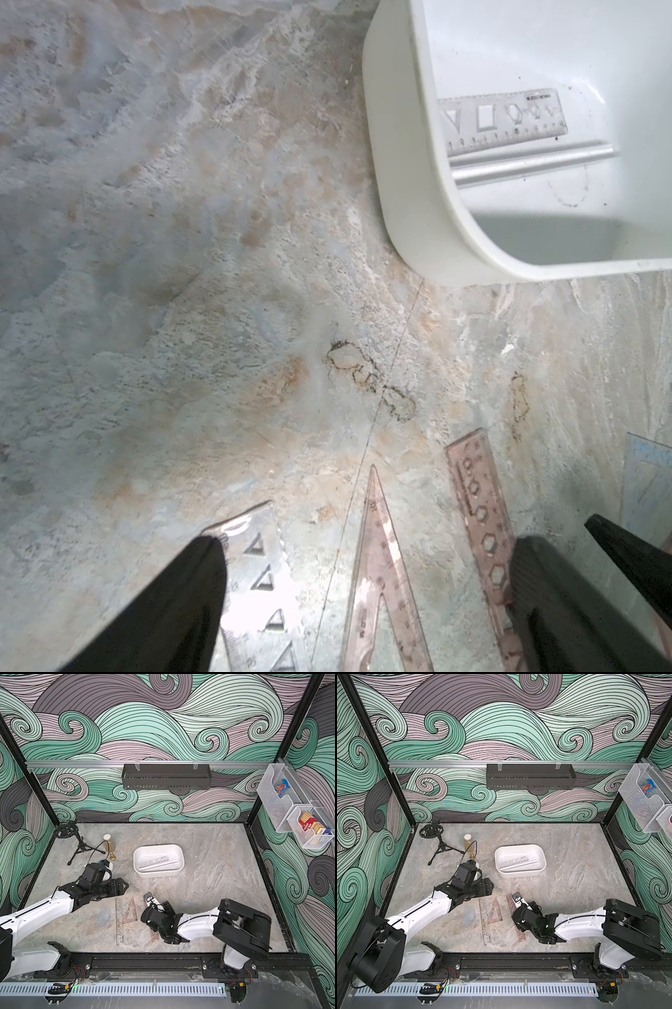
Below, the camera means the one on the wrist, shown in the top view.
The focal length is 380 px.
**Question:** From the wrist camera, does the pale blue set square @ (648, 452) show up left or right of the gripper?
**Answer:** Right.

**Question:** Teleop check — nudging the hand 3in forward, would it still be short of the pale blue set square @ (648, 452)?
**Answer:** Yes.

